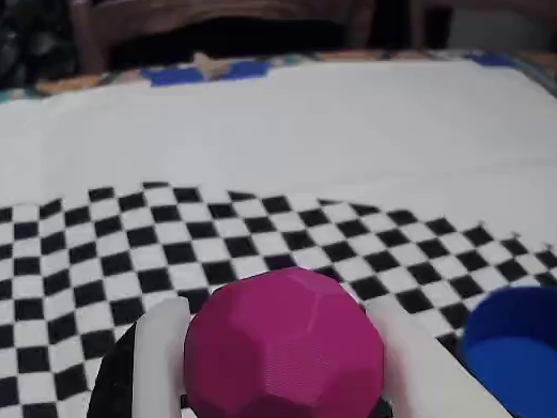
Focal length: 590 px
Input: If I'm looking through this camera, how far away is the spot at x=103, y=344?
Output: The depth of the spot at x=103, y=344 is 290 millimetres.
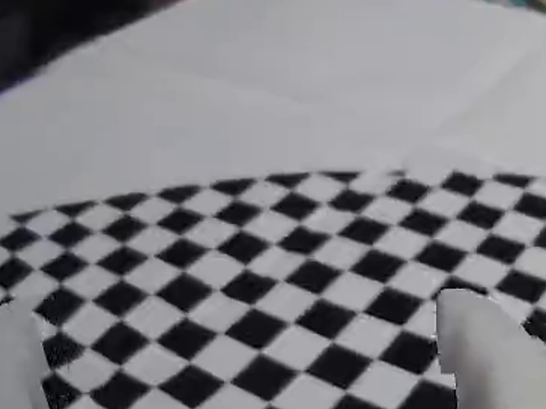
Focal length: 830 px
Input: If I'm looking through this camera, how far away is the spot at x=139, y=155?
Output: The depth of the spot at x=139, y=155 is 469 millimetres.
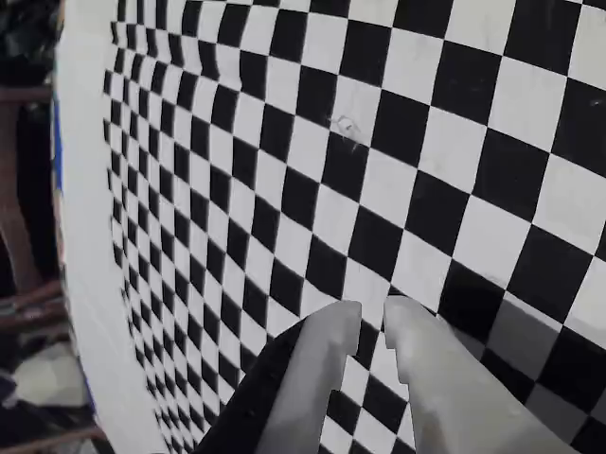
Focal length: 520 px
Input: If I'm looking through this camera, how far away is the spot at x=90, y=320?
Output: The depth of the spot at x=90, y=320 is 538 millimetres.
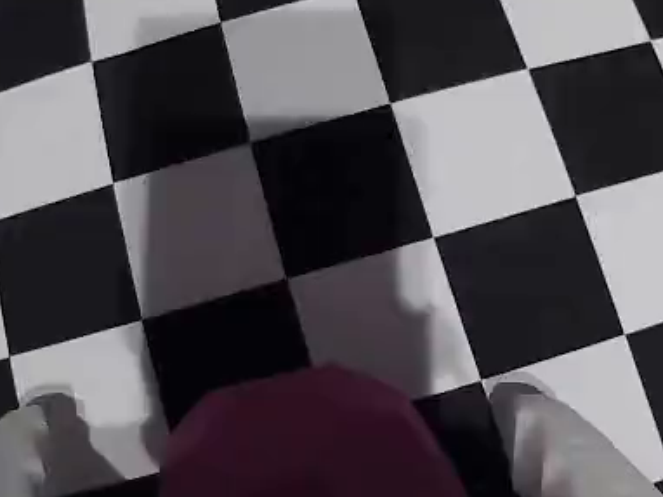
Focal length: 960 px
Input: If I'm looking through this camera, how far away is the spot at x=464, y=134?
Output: The depth of the spot at x=464, y=134 is 131 millimetres.
